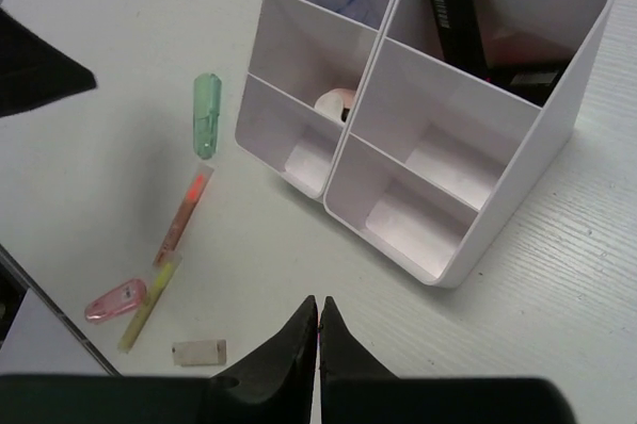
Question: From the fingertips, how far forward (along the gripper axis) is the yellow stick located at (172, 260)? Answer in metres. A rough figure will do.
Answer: Approximately 0.18 metres

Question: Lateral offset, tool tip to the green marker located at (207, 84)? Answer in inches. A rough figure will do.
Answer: 5 inches left

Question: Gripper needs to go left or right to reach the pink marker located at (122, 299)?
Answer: Left

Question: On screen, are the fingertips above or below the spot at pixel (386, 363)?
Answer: Above

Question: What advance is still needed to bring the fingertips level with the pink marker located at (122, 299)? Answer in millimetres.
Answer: Approximately 154 millimetres

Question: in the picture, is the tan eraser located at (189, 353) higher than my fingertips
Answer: Nope

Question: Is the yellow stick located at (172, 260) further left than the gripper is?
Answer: Yep

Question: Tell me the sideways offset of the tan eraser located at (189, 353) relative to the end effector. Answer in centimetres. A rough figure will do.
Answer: 13 centimetres left

